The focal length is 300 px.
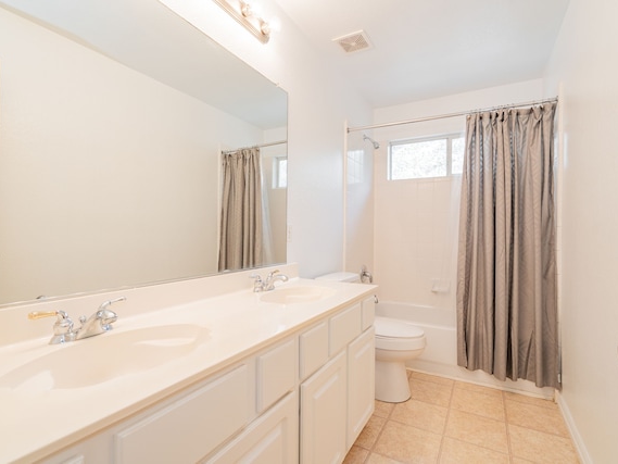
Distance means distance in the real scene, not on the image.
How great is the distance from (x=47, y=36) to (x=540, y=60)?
118 inches

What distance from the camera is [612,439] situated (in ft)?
3.77

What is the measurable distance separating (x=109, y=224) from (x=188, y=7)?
3.21 ft

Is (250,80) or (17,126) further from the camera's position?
(250,80)

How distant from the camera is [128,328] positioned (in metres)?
0.92

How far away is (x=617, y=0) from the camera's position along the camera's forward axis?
44.1 inches

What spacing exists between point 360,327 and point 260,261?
0.64m

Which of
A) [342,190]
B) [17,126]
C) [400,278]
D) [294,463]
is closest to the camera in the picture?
[17,126]

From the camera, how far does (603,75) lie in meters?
1.26

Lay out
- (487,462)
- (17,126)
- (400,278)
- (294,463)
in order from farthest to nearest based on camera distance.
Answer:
1. (400,278)
2. (487,462)
3. (294,463)
4. (17,126)

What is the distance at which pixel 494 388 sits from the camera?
7.30 feet

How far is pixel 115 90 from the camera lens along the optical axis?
3.40 feet

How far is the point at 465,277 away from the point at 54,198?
246cm

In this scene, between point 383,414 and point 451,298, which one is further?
point 451,298

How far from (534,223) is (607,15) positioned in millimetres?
1247

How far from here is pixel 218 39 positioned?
1.43 metres

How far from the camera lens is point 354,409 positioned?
1.45 meters

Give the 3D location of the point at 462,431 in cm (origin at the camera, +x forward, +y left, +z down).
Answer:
(172, -88, 114)

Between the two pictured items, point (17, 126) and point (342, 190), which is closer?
point (17, 126)

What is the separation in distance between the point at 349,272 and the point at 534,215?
1424 mm

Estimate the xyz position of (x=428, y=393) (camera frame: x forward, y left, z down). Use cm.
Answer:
(215, -85, 116)

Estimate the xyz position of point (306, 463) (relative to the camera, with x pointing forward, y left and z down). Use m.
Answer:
(1.06, 0.01, 0.81)

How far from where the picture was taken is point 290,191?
1.90 meters
